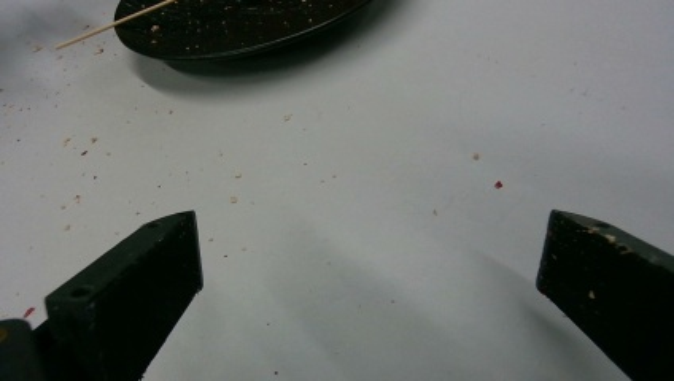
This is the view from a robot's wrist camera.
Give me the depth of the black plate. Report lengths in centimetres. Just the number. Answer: 22.1
